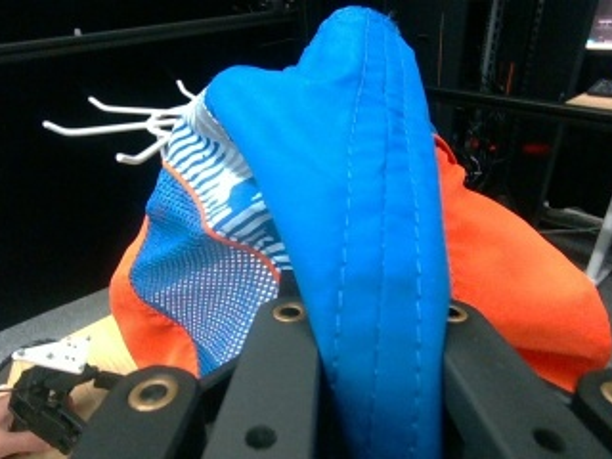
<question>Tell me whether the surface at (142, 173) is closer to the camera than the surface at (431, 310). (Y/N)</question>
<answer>N.</answer>
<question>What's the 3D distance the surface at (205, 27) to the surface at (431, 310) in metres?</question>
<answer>1.39m.</answer>
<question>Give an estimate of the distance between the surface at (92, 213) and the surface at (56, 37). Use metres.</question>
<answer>0.58m.</answer>
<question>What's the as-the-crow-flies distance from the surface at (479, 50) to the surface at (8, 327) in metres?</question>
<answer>2.13m.</answer>
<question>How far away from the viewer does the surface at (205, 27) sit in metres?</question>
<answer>1.27m.</answer>
